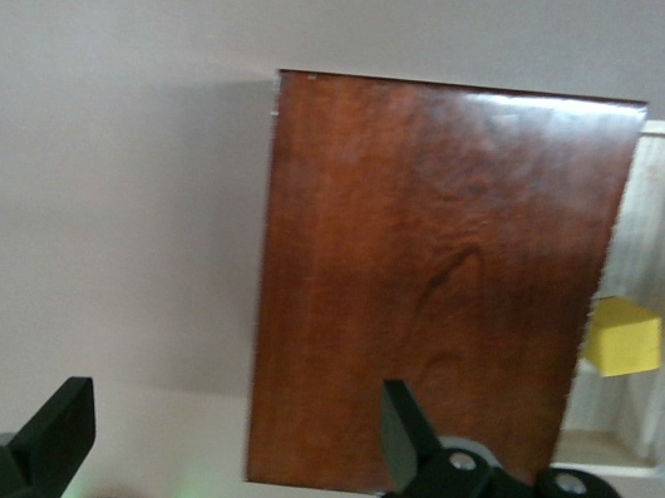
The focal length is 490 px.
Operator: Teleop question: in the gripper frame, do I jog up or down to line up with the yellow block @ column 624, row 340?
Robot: down
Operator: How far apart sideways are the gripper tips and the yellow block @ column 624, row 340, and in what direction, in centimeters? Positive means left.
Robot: -31.8
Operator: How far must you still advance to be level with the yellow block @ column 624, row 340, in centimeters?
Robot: 24.8
